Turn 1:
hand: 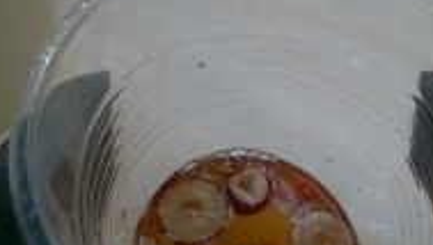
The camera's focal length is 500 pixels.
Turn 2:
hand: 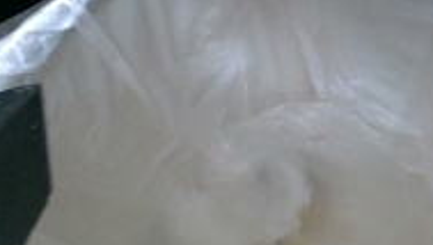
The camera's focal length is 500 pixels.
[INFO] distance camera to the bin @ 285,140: 29.8 centimeters
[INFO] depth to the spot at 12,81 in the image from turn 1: 17.1 centimeters
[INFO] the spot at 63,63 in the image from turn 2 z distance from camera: 18.9 centimeters
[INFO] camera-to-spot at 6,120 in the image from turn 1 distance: 17.8 centimeters
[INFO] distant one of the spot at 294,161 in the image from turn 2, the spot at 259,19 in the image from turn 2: the spot at 294,161 in the image from turn 2
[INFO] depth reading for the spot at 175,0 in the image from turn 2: 22.6 centimeters
